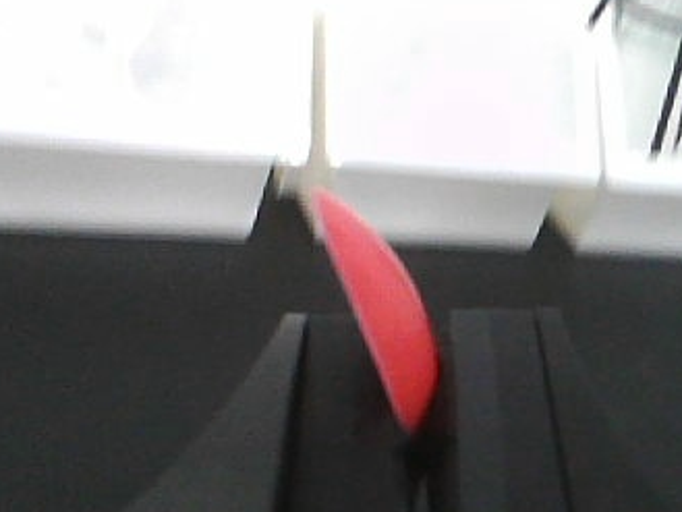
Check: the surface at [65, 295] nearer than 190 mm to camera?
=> No.
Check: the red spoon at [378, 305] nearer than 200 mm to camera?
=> Yes.
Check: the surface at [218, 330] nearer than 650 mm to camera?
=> Yes.
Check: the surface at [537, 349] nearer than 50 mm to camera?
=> No.
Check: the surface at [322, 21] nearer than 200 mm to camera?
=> No.
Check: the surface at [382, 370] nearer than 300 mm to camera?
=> Yes.
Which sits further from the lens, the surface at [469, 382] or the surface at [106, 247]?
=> The surface at [106, 247].
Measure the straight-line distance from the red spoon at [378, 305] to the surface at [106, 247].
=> 375 mm.
